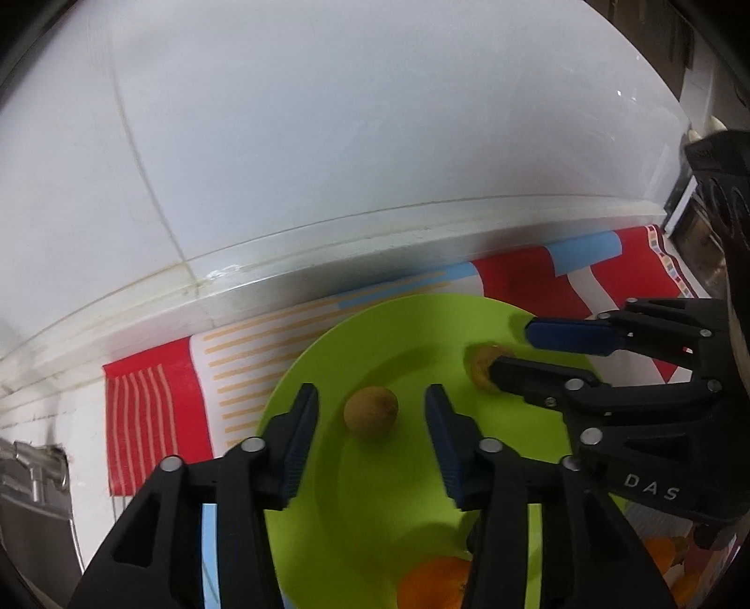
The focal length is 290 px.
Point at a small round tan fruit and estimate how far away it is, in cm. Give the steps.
Pixel: (371, 411)
Edges: (343, 413), (397, 413)
Size in the image = 397 − 343 = 54 px
True size ≈ 2.6 cm
Depth = focal length × true size / size in the image = 290 × 2.6 / 54 = 14.0 cm
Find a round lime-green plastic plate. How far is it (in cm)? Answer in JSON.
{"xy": [328, 539], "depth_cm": 10.5}
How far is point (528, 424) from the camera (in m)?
0.143
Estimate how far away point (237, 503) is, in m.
0.054
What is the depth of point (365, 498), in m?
0.122
